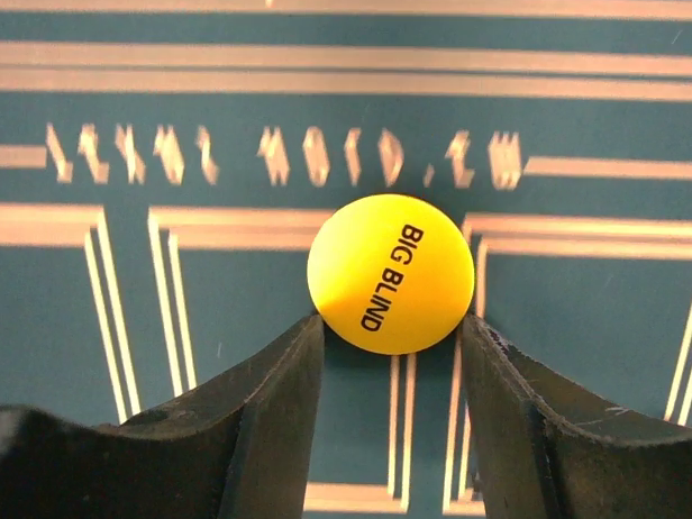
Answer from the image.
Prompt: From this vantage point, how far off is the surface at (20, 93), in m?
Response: 0.140

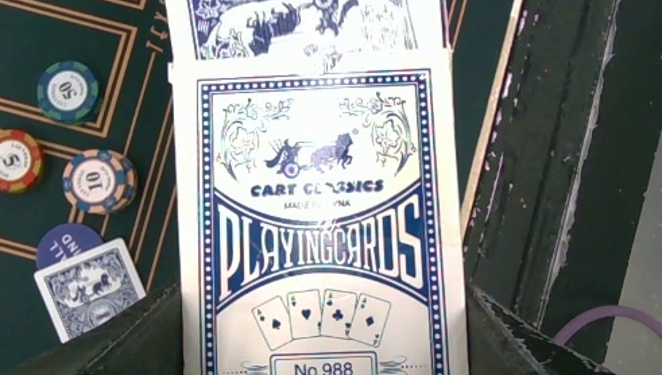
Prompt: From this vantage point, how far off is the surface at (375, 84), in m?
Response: 0.131

